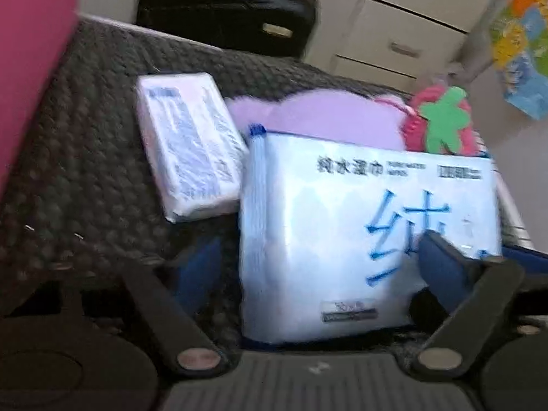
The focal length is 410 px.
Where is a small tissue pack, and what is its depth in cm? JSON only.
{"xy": [190, 146], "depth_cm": 17.0}
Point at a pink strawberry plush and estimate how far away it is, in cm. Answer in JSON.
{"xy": [443, 123], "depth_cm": 23.1}
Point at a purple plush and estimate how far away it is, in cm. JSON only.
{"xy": [327, 118], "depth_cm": 20.0}
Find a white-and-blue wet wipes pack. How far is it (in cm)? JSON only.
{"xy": [356, 238], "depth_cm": 14.9}
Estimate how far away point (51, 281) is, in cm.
7.9
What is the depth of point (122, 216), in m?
0.16
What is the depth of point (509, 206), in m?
0.28
